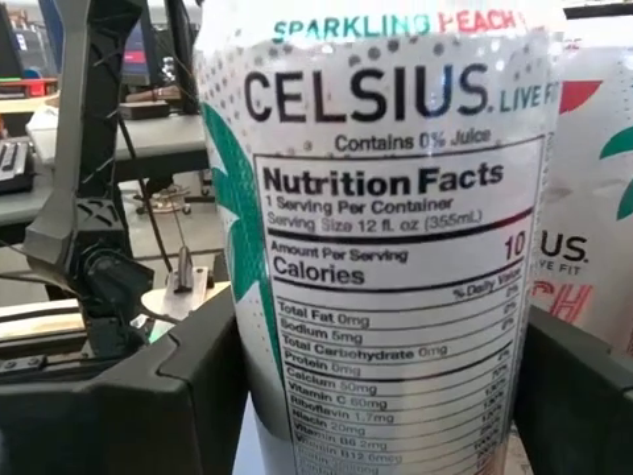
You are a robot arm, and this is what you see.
<question>Find the depth of the point at (7, 343).
[1] 97.5 centimetres [2] 47.3 centimetres</question>
<answer>[2] 47.3 centimetres</answer>
<question>I'd like to know the distance between the point at (7, 343) and the point at (127, 327).
[1] 15.2 centimetres [2] 7.0 centimetres</question>
<answer>[1] 15.2 centimetres</answer>
<question>What's nearer the camera in this picture, the point at (459, 404) or the point at (120, 325)?
[1] the point at (459, 404) [2] the point at (120, 325)</question>
<answer>[1] the point at (459, 404)</answer>
<question>Checking: how far is the point at (500, 451) from my camera right now?
[1] 12.7 centimetres [2] 8.3 centimetres</question>
<answer>[2] 8.3 centimetres</answer>
<question>How far is the point at (500, 451) from the point at (318, 327)?
[1] 5.0 centimetres [2] 7.4 centimetres</question>
<answer>[1] 5.0 centimetres</answer>
<question>camera to the point at (127, 327) distance pls
[1] 43.2 centimetres [2] 63.3 centimetres</question>
<answer>[1] 43.2 centimetres</answer>
